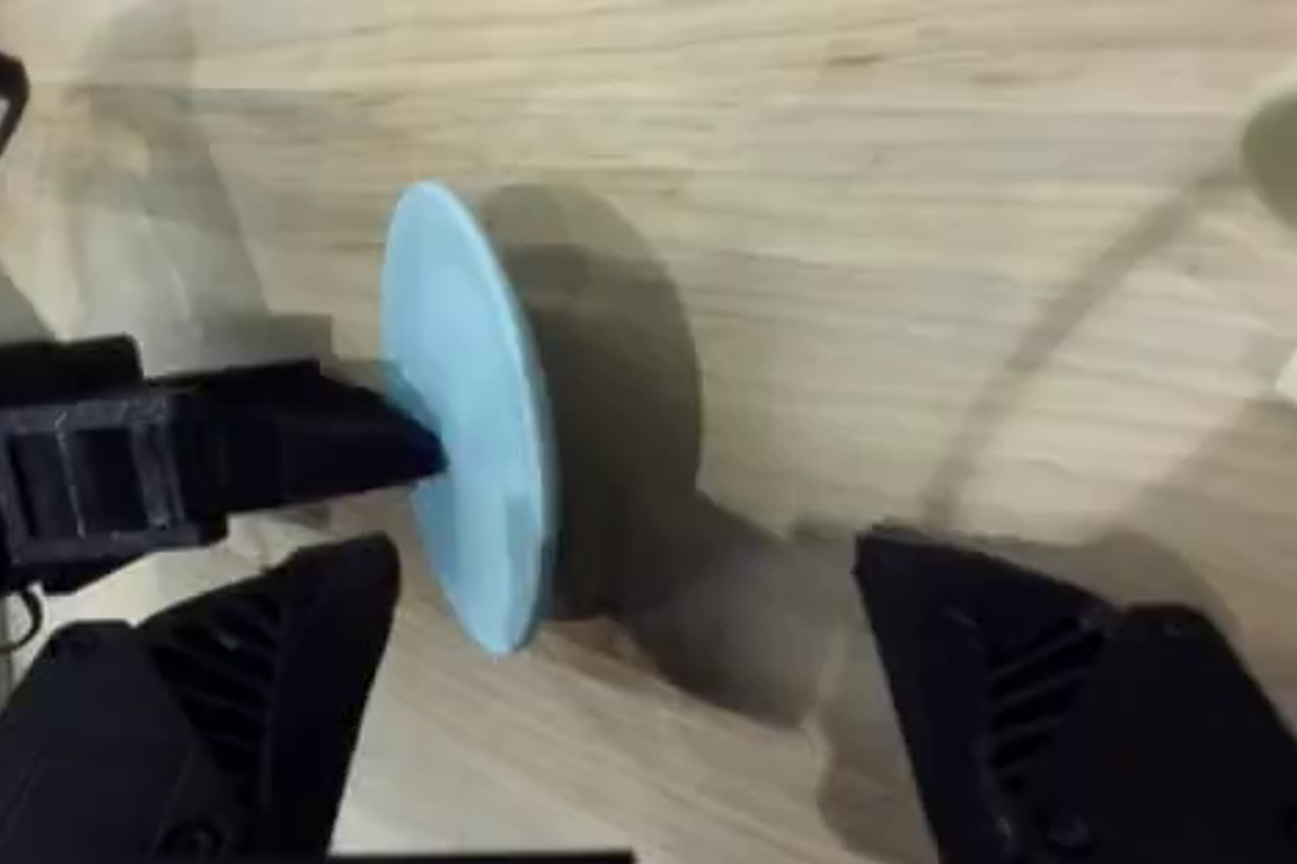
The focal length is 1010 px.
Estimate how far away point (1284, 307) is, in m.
0.164
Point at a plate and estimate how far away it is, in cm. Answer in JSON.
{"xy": [470, 415], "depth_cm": 24.7}
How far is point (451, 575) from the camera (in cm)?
27.6
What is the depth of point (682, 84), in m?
0.229
